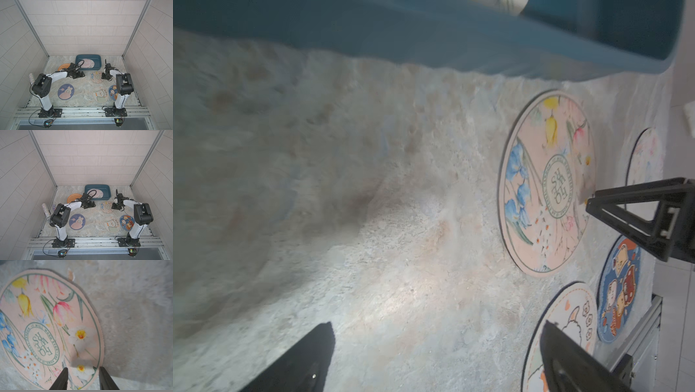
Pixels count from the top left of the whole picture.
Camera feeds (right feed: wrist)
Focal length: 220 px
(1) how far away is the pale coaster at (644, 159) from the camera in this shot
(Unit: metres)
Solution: 0.354
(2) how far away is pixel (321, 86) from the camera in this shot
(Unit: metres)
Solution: 0.109
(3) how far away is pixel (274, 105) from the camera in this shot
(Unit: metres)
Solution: 0.101
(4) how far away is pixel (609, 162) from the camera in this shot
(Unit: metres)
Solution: 0.286
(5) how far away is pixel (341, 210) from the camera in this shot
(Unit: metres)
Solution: 0.119
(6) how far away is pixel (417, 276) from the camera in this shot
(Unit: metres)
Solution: 0.147
